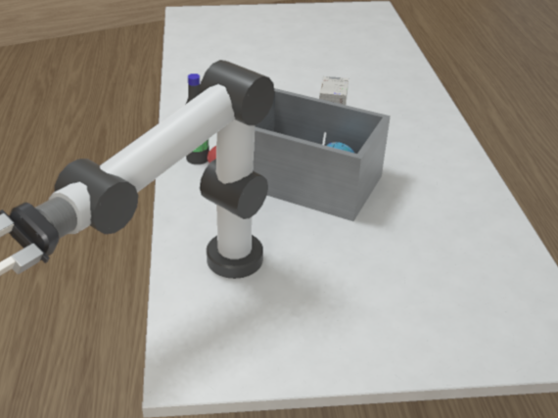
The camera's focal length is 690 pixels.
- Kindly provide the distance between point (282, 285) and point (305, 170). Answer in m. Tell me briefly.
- Straight line: 0.28 metres.
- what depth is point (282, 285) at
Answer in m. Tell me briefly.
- 1.39 metres.
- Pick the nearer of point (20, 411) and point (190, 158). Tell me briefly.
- Closer: point (190, 158)
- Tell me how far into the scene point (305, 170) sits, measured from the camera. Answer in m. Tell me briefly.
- Close to 1.53 metres.
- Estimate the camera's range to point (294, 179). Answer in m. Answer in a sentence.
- Point (294, 179) sits about 1.56 metres away.
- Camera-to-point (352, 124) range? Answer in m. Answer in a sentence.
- I'd estimate 1.64 metres.
